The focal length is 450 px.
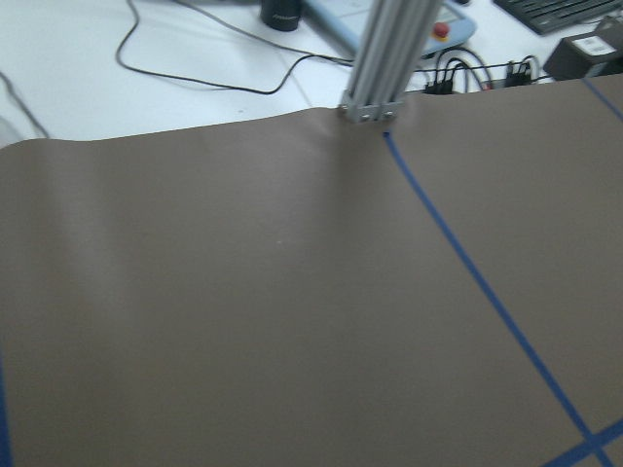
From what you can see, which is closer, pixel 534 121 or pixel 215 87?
pixel 534 121

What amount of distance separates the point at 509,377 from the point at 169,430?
274mm

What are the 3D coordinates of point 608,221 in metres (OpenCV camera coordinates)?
(0.341, -0.016, 0.516)

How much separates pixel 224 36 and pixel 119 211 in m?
0.445

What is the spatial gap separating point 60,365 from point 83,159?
192 mm

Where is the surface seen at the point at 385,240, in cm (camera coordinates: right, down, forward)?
(7.2, 0.5, 43.5)

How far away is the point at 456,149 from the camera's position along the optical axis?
0.530 m

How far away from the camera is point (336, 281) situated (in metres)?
0.399

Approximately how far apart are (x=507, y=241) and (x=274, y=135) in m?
0.268

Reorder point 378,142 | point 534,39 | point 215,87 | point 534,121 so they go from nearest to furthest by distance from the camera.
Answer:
point 378,142 < point 534,121 < point 215,87 < point 534,39

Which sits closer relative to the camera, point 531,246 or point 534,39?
point 531,246

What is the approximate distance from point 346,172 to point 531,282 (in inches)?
8.44

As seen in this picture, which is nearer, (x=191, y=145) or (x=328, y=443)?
(x=328, y=443)

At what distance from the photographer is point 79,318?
33.6cm

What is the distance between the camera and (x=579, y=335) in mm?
421

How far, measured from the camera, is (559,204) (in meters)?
0.514

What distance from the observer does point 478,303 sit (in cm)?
41.7

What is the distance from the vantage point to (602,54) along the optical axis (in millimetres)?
830

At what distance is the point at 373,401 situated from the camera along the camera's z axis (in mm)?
347

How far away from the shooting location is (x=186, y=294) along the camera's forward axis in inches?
14.33

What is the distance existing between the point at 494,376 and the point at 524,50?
2.572ft

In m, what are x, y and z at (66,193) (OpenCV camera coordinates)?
(-0.212, -0.037, 0.392)

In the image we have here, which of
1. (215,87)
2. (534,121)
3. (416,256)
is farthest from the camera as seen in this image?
(215,87)
